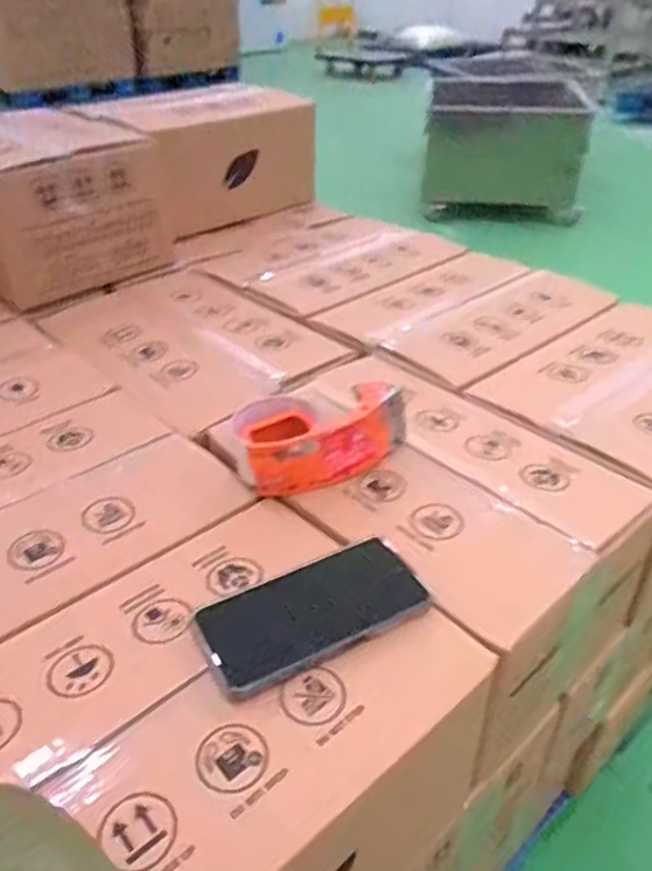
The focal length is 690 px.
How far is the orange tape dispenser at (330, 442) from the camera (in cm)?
64.2
